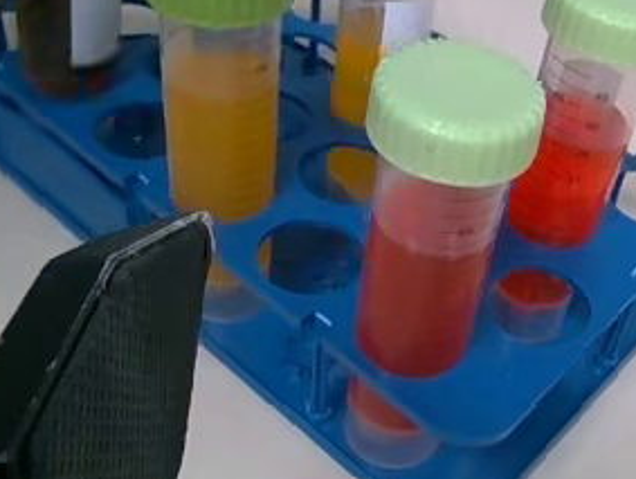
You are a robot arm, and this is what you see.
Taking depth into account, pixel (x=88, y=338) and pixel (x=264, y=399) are 18.7 centimeters apart.
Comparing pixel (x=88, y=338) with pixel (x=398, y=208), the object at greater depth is pixel (x=398, y=208).
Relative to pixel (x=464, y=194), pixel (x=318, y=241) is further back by 7.8 centimeters.
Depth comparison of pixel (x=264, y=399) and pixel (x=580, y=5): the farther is pixel (x=264, y=399).
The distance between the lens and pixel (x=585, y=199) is 22.8 centimeters.
